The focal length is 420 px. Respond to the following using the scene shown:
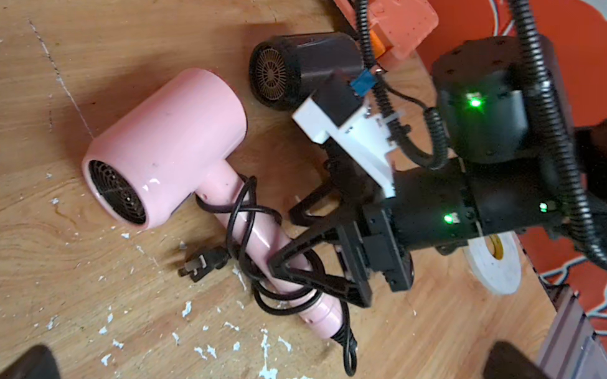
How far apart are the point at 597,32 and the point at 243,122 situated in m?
0.569

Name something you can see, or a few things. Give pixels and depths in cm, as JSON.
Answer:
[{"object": "black hair dryer", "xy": [303, 66], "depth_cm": 40.6}]

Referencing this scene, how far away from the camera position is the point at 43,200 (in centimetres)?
28.3

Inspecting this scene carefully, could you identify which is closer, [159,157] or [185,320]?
[159,157]

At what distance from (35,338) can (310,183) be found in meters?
0.276

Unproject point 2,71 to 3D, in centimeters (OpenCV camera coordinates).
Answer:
(-22.6, -8.3, 28.6)

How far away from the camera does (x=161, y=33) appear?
387 millimetres

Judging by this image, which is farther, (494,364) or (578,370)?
(578,370)

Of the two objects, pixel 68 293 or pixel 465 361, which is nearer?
pixel 68 293

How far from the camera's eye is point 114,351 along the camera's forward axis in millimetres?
287

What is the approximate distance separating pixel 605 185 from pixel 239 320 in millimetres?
264

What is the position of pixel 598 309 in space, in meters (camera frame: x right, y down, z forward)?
(0.465, 0.171, 0.745)

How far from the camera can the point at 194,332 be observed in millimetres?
328

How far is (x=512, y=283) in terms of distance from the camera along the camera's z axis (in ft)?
2.071

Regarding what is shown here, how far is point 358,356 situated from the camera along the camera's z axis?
422 mm

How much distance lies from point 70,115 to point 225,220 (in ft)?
0.487

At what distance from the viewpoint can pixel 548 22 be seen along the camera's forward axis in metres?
0.646

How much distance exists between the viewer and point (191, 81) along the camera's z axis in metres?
0.313
